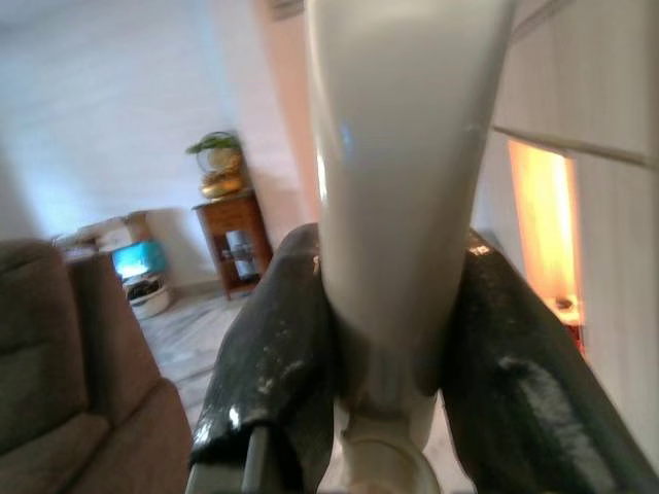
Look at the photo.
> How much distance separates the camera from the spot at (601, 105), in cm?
Looks like 90.3 centimetres.
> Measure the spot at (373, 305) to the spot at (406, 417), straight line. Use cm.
2.2 centimetres or so.
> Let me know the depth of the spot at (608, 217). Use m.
The depth is 0.931 metres.
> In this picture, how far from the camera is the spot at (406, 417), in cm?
Estimated at 6.9 centimetres.
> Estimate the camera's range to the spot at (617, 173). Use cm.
Approximately 87.1 centimetres.
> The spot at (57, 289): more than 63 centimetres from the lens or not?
Yep.
